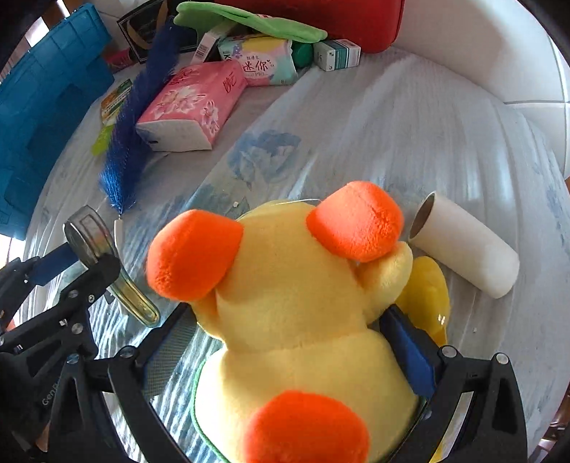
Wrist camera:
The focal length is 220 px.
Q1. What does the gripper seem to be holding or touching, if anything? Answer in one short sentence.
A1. The gripper's jaws are on either side of a yellow and orange plush toy.

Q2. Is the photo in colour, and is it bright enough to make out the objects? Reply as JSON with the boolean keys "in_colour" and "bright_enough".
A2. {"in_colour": true, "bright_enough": true}

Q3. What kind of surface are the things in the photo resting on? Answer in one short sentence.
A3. They are resting on a pale, wrinkled covering with a faint blue pattern.

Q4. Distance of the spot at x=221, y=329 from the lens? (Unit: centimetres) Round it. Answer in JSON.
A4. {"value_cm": 9}

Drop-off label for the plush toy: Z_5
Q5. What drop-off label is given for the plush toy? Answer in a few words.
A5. Z_5

